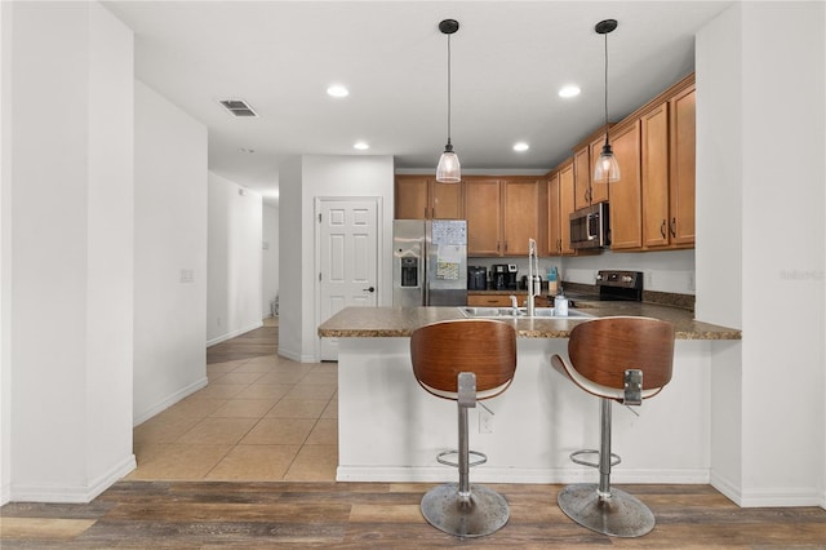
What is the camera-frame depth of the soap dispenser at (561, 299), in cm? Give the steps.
Edges: (560, 286), (560, 316)
Actual span parallel to the image plane ≈ 19.7 cm
Apparent span = 316 - 286 = 30 px
Focal length ≈ 420 px
Distance = focal length · actual span / apparent span = 420 · 19.7 / 30 = 275.8 cm
